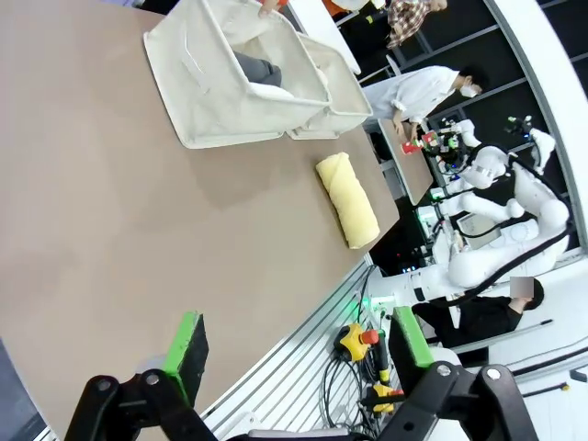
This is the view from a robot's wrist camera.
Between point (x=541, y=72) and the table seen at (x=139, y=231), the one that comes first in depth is the table seen at (x=139, y=231).
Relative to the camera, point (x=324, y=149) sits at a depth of 83.3 cm.
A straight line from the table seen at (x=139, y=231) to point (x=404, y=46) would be 452.2 cm long.
